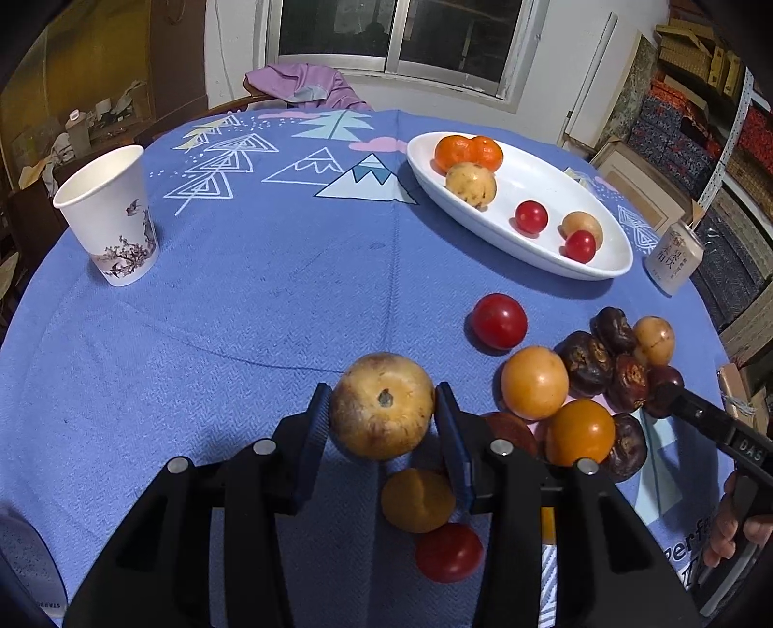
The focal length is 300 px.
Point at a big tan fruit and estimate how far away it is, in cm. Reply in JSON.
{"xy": [382, 402], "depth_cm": 10.6}
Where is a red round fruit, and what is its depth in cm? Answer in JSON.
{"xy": [449, 552], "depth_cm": 8.1}
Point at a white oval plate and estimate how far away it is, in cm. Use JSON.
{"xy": [524, 177], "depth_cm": 31.8}
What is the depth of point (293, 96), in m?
0.747
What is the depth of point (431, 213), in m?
0.240
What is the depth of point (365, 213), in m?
0.227
